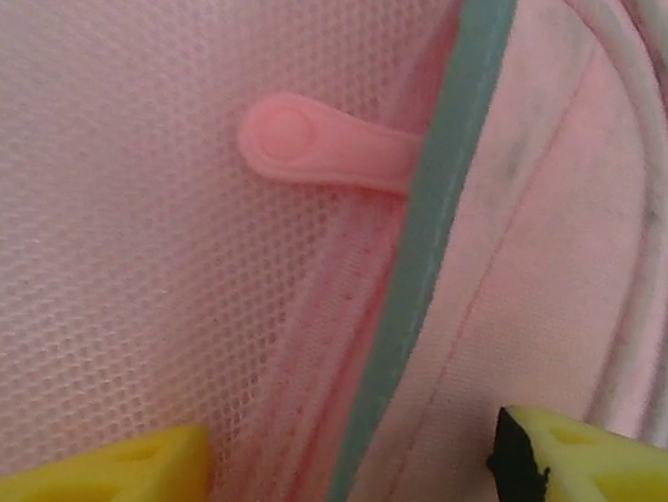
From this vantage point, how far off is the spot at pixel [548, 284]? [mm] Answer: Maybe 107 mm.
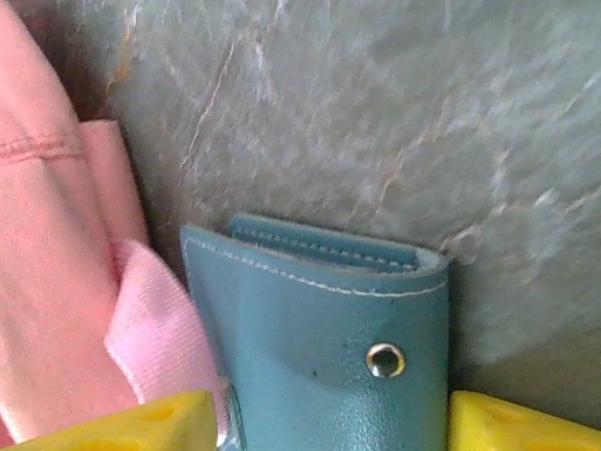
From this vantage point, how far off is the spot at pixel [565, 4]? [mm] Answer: Maybe 60 mm.
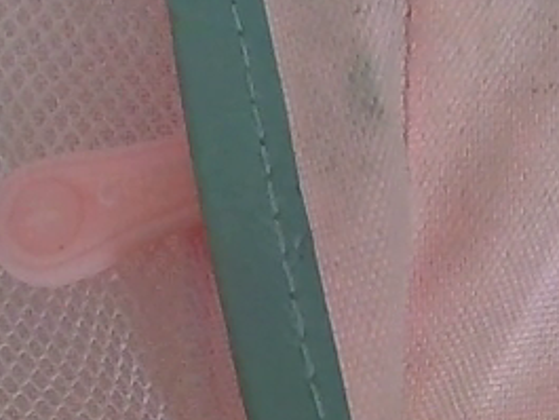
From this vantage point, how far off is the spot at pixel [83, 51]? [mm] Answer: Maybe 115 mm.
